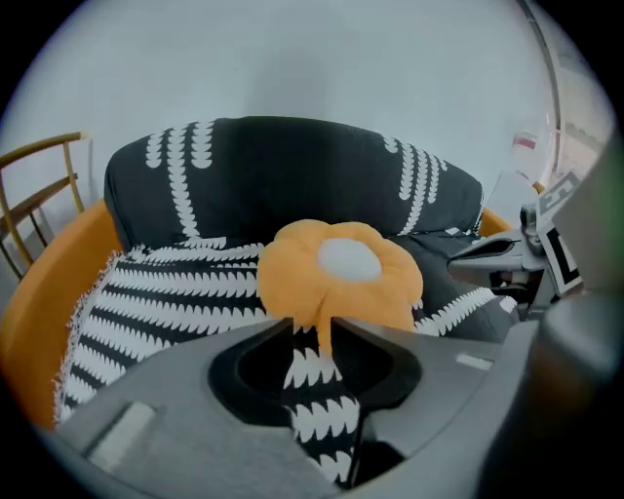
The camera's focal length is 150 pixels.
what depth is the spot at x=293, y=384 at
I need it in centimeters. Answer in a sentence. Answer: Looking through the camera, the spot at x=293, y=384 is about 13.0 cm away.
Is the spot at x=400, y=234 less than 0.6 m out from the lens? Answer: yes
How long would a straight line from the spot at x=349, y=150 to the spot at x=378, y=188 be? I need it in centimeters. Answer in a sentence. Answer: The estimated distance from the spot at x=378, y=188 to the spot at x=349, y=150 is 12.7 cm.
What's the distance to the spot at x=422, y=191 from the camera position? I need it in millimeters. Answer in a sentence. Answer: The spot at x=422, y=191 appears at a camera distance of 400 mm.
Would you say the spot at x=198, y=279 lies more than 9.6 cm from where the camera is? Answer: yes
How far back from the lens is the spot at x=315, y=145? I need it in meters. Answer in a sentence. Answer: Relative to the camera, the spot at x=315, y=145 sits at a depth of 0.289 m.
